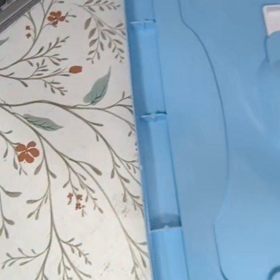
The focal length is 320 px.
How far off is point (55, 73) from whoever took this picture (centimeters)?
~25.9 cm
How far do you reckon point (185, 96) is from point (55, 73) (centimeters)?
~10.2 cm
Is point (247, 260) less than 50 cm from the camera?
yes
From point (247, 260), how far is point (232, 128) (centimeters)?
~8.7 cm
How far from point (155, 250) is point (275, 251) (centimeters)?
~8.1 cm
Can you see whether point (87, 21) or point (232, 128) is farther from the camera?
point (87, 21)
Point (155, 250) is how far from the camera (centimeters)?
~21.1 cm
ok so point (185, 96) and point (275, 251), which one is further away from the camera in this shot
point (185, 96)
